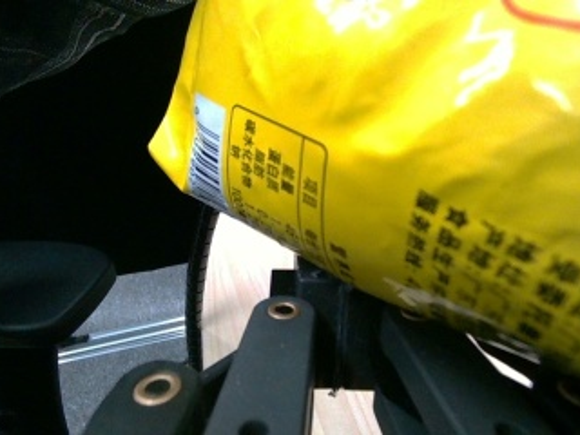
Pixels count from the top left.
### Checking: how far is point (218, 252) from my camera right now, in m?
0.351

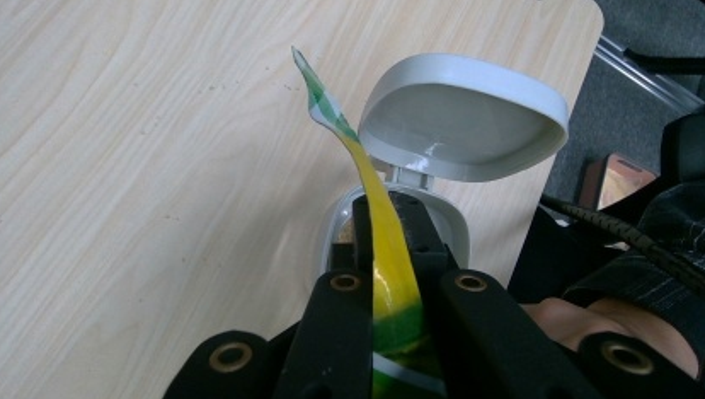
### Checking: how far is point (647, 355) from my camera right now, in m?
0.057

